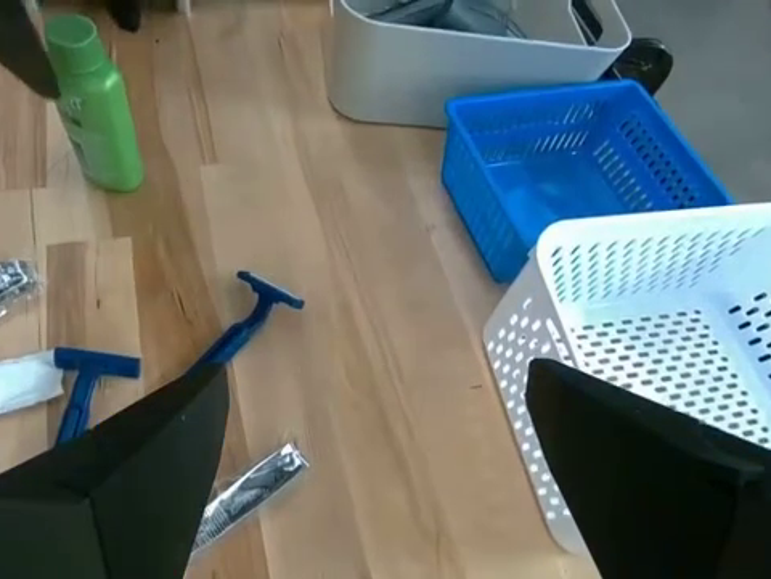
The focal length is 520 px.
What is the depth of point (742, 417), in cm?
30.3
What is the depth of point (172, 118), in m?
0.342
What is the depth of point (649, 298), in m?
0.328
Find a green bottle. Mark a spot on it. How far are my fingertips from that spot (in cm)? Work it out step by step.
Where the fingertips would meet: pixel (390, 379), depth ≈ 10.9 cm
Green bottle: pixel (93, 106), depth ≈ 25.0 cm
Forward = object depth - fingertip depth = 25.0 - 10.9 = 14.1 cm
Right of the fingertips ≈ -12.9 cm
Down from the fingertips ≈ -10.7 cm
Distance = √(forward² + right² + down²) = √(14.1² + (-12.9)² + (-10.7)²) = 21.9 cm
